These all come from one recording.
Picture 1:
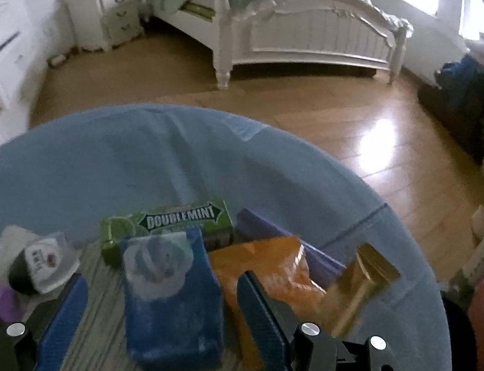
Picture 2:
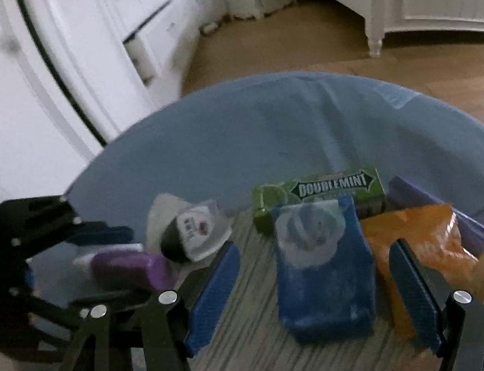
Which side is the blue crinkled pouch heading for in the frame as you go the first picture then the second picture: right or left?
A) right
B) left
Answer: A)
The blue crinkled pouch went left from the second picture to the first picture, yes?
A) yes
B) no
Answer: A)
